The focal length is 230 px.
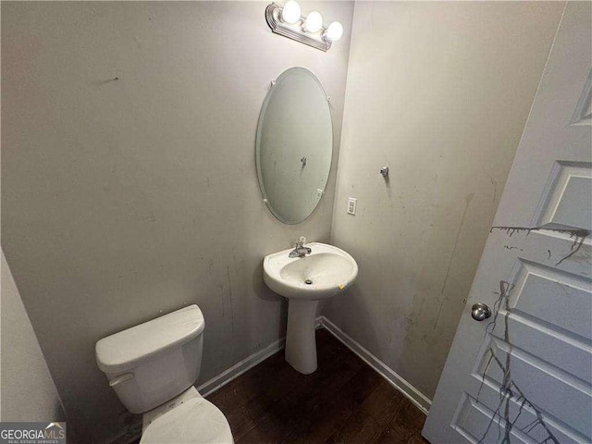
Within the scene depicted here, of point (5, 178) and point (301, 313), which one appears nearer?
point (5, 178)

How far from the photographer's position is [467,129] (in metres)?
0.97

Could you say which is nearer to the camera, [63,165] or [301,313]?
[63,165]

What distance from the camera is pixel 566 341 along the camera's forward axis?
72cm

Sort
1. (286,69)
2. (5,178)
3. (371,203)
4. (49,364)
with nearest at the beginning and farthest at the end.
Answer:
(5,178), (49,364), (286,69), (371,203)

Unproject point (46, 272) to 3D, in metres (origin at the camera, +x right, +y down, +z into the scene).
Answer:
(-0.85, 0.17, 0.78)

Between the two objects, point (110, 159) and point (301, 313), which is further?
point (301, 313)

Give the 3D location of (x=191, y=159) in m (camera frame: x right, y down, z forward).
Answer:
(-0.44, -0.26, 0.98)

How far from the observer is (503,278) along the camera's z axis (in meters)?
0.82

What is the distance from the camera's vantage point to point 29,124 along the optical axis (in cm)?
68

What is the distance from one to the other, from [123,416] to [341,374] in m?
1.20

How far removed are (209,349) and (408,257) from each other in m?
1.22

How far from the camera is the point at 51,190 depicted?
74cm

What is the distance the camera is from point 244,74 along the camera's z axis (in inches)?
40.6

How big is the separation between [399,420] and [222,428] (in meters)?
0.99

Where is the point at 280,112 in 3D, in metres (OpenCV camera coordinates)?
(-0.08, -0.57, 1.20)

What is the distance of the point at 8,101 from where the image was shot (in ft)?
2.11

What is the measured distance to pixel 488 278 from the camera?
85 centimetres

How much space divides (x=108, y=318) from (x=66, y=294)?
0.59 feet

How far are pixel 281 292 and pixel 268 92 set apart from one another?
100 cm

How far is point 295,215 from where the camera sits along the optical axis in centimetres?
143

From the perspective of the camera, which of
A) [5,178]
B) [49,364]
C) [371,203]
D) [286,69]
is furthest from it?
[371,203]

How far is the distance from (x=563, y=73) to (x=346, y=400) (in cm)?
170
